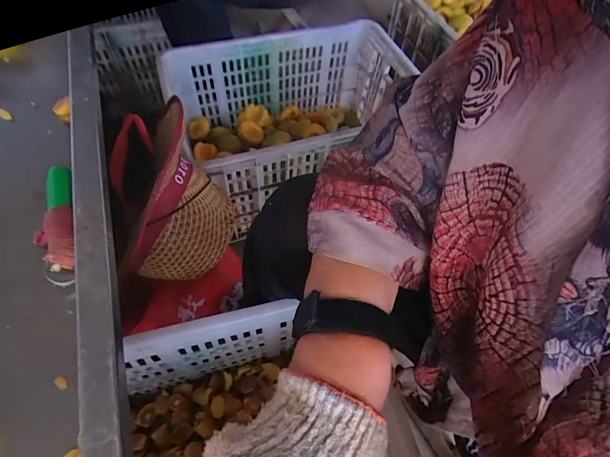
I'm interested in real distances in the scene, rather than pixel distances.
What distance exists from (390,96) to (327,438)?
0.228 meters

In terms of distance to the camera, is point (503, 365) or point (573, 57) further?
point (503, 365)

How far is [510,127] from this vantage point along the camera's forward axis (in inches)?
7.86

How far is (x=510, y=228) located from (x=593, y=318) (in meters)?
0.060

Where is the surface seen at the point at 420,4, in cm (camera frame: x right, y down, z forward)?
(30.2, -58.8, 91.5)

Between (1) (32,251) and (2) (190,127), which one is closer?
(1) (32,251)

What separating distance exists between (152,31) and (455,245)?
89.9 cm

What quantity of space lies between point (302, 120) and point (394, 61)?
0.263m

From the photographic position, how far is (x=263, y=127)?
0.911 meters

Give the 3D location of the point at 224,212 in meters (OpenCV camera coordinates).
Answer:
(-0.125, -0.025, 0.543)

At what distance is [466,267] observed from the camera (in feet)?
0.839

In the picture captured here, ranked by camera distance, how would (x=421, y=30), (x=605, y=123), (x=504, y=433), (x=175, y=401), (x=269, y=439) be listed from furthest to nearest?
(x=421, y=30), (x=175, y=401), (x=504, y=433), (x=269, y=439), (x=605, y=123)

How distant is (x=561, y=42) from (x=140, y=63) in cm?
98.7

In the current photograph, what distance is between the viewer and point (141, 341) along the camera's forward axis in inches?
16.85

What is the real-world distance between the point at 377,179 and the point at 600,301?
0.476 ft

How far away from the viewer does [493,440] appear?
223 millimetres

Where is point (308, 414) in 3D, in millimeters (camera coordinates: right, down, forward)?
(2, 99, 186)

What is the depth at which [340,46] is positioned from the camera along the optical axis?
87.4cm

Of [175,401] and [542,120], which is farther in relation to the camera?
[175,401]

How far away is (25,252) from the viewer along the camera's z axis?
1.149 feet

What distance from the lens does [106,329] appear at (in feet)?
0.880

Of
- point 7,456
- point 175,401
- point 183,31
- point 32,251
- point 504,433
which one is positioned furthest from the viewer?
point 183,31

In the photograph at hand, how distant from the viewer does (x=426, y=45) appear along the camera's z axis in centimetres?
93.2
